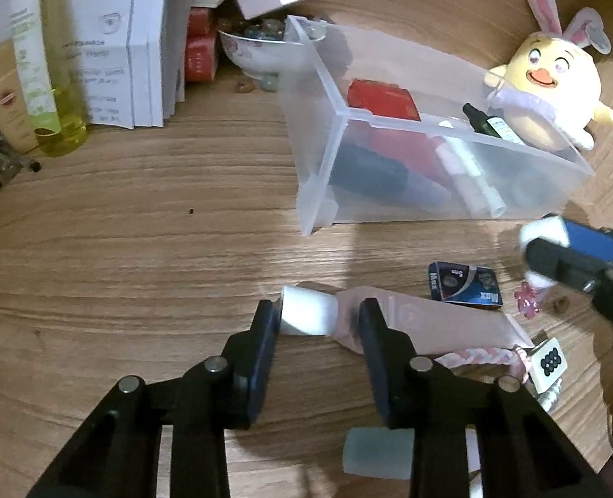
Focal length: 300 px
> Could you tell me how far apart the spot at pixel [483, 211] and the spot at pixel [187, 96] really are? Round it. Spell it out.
Twenty-six centimetres.
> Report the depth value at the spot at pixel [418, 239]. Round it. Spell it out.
Eighteen centimetres.
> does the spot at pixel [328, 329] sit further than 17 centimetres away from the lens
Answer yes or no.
No.
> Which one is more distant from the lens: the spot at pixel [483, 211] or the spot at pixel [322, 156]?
The spot at pixel [483, 211].
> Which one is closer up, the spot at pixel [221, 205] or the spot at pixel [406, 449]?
The spot at pixel [406, 449].
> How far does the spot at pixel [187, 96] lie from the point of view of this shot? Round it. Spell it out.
Twenty-three centimetres.
